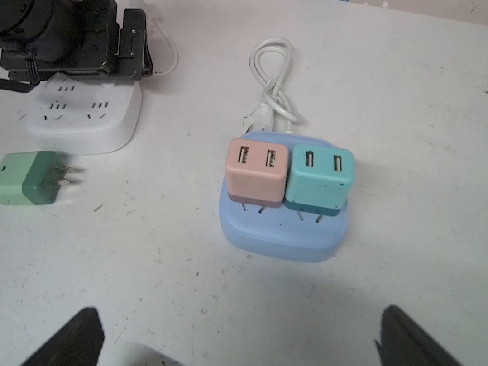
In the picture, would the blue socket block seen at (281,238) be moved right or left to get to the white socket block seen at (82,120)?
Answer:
Left
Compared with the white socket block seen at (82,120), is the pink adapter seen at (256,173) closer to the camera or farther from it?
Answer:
Closer
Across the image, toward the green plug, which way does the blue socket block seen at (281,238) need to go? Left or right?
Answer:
Left
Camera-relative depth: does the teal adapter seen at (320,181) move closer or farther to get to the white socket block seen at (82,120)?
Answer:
Farther
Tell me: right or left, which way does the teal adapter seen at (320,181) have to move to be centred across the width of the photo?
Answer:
Left
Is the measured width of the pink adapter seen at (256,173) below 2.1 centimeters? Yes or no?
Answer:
No
